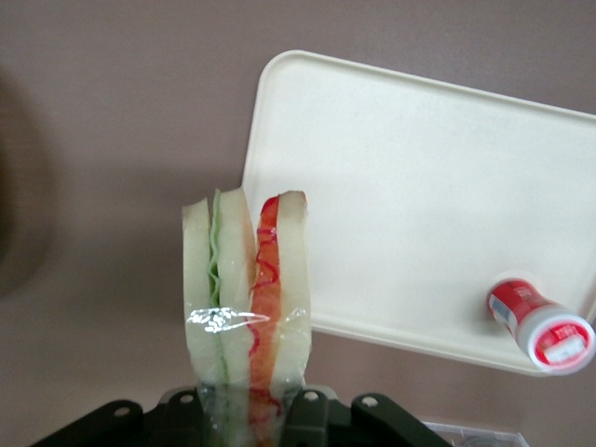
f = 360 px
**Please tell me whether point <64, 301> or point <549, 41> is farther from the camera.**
point <64, 301>

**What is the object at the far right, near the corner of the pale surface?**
It is a small red and white bottle lying on its side.

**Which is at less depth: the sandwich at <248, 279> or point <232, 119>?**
the sandwich at <248, 279>

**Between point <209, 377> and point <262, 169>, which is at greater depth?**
point <262, 169>

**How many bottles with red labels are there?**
One

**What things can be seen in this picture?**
A wrapped sandwich, a tray, a small bottle, black gripper fingers

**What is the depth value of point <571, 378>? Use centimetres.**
roughly 39.9 cm

